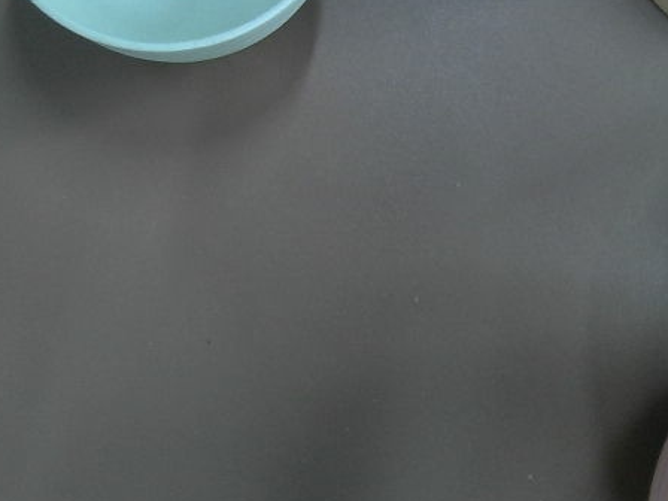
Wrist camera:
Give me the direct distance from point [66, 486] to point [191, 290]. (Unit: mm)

95 mm

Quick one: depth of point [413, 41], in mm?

295 mm

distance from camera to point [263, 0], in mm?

286 mm

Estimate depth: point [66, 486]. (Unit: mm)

281 mm

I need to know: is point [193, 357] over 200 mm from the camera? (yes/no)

yes

